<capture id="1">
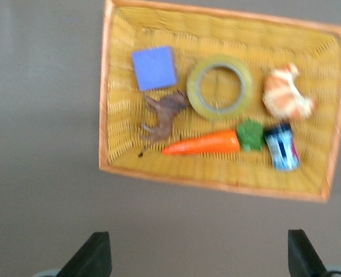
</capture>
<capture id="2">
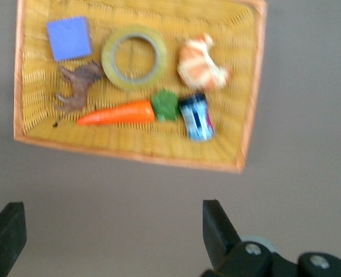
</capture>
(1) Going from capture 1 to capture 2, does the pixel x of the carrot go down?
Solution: Yes.
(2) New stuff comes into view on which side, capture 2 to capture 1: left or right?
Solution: Left.
